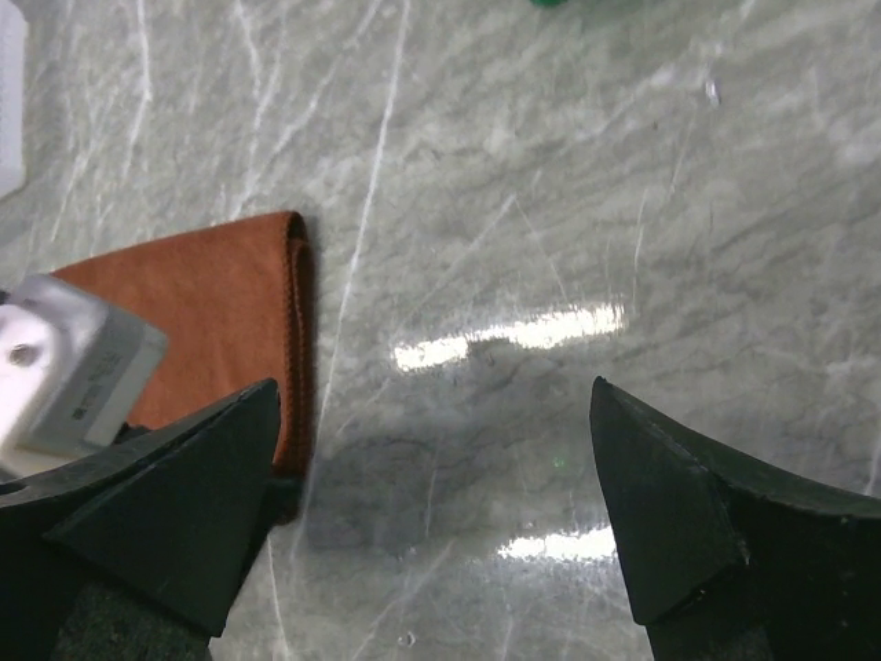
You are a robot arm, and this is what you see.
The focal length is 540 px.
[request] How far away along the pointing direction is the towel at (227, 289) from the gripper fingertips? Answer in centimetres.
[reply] 13.7 cm.
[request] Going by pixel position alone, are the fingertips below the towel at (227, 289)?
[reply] Yes.
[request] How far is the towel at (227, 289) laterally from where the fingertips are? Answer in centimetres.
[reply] From here, 12.7 cm to the left.
